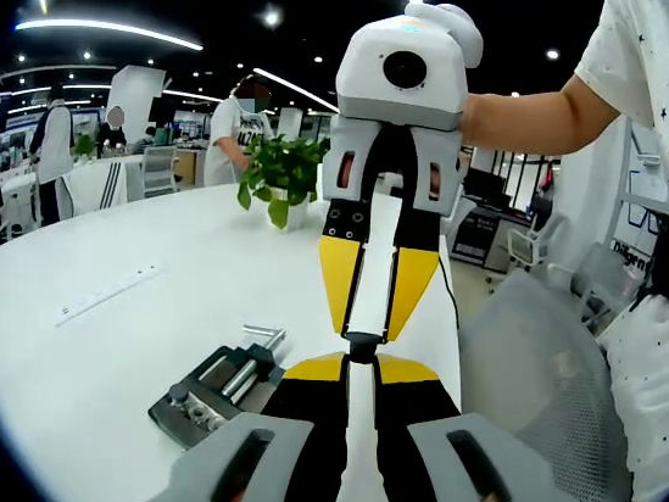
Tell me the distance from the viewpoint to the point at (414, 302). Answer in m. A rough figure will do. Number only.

0.12

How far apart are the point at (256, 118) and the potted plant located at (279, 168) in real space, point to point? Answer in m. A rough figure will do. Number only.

1.22

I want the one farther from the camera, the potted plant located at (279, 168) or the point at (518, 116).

potted plant located at (279, 168)

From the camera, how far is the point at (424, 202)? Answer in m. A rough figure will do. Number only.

0.13

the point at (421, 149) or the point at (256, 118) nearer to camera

point at (421, 149)

